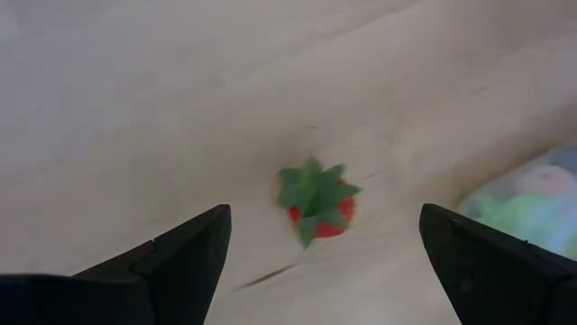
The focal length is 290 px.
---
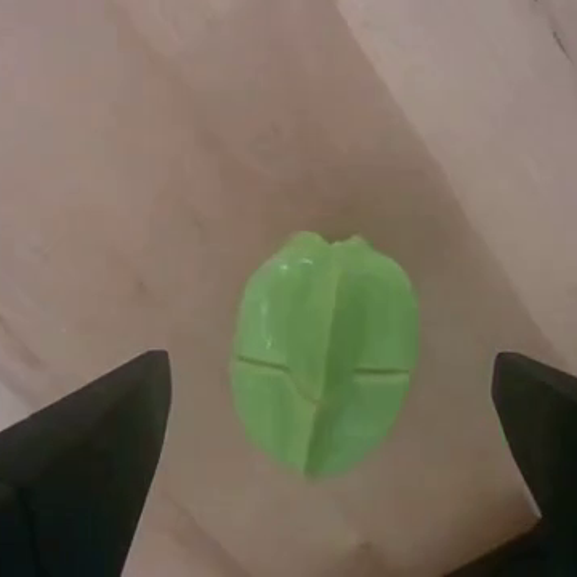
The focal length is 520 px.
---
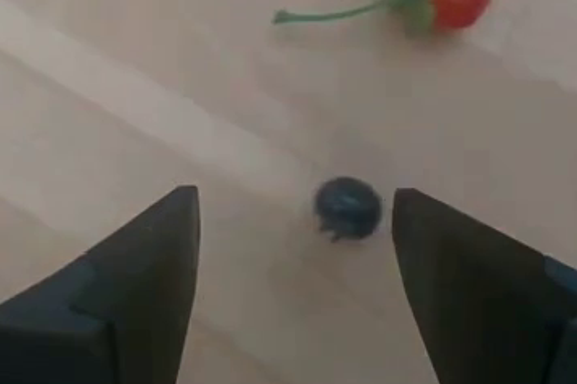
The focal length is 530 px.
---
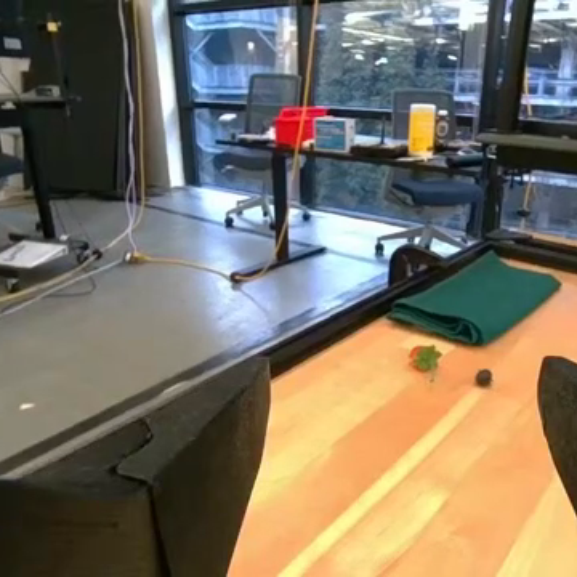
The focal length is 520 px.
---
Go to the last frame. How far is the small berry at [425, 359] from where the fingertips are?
38.2 cm
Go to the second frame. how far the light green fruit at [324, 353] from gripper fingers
2.1 cm
